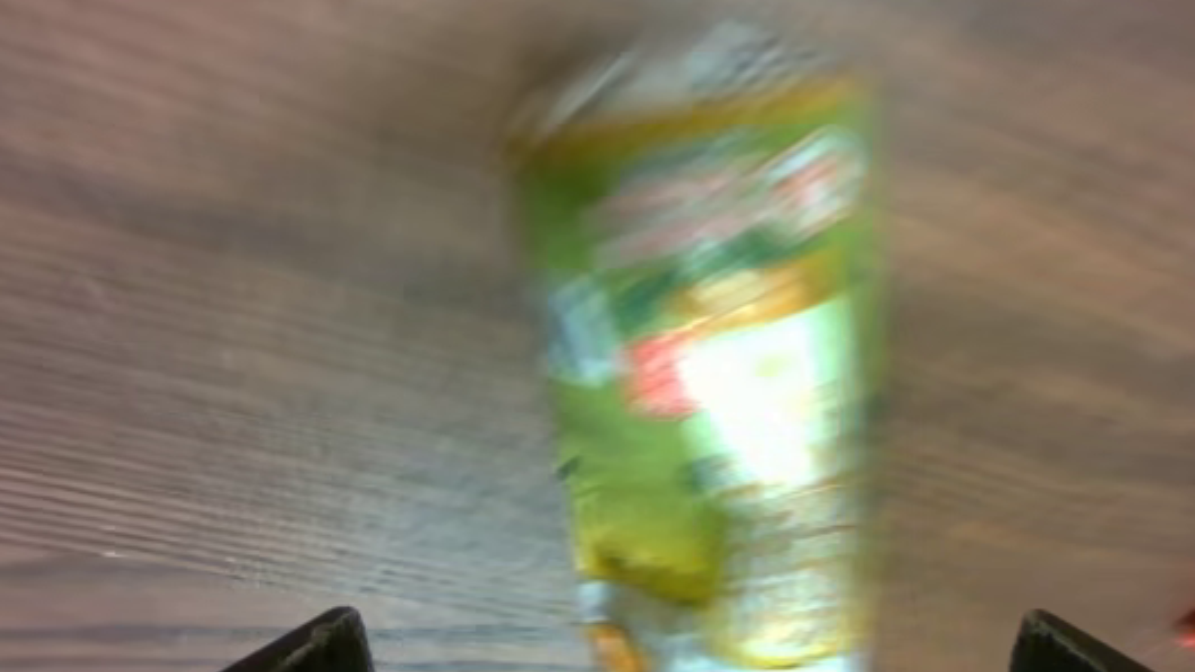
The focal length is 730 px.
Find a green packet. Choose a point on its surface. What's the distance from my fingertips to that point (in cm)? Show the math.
Where the fingertips would meet: pixel (683, 650), depth ~ 9.5 cm
Green packet: pixel (695, 152), depth ~ 15.4 cm
Ahead = object depth - fingertip depth = 15.4 - 9.5 = 5.9 cm
Right of the fingertips ~ 0.2 cm
Down from the fingertips ~ -8.3 cm
Straight-line distance = sqrt(ahead**2 + right**2 + down**2) = sqrt(5.9**2 + 0.2**2 + (-8.3)**2) = 10.2 cm
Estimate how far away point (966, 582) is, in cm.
19.8
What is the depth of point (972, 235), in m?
0.166
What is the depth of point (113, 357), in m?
0.158
